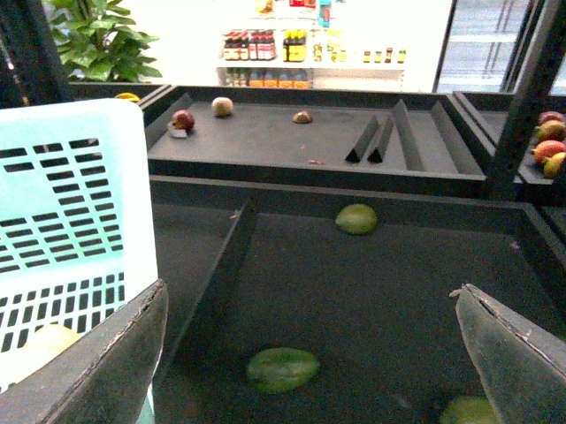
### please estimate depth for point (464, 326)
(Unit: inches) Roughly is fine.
4

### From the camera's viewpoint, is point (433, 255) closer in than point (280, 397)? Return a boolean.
false

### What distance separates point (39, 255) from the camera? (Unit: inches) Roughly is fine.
15

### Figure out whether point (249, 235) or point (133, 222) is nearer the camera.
point (133, 222)

